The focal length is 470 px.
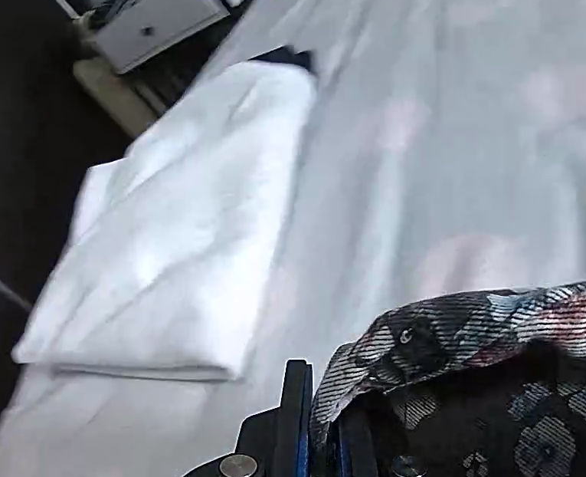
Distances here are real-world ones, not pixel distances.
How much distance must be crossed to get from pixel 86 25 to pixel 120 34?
0.18m

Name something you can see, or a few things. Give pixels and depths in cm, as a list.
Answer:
- folded white cloth (181, 231): 33.8 cm
- nightstand (158, 16): 106.9 cm

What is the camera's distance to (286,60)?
0.47m

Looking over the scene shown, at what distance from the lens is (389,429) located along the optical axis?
0.297 ft

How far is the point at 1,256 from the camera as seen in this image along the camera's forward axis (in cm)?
124.3

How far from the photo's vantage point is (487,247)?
244mm

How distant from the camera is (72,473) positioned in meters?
0.31

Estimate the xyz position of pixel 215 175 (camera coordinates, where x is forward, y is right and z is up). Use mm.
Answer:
(361, -60, 49)

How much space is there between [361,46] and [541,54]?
210 mm

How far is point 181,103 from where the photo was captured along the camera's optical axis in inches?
18.22

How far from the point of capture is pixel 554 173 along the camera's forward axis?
0.810ft

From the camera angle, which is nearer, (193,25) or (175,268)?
(175,268)

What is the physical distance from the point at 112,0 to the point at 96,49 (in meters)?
0.18

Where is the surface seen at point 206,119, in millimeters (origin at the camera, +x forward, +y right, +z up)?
(426, -81, 110)

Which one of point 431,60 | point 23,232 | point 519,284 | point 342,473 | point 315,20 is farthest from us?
point 23,232

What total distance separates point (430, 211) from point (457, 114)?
94 millimetres

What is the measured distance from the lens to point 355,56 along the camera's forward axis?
1.550 ft

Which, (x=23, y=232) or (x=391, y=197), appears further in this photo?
(x=23, y=232)
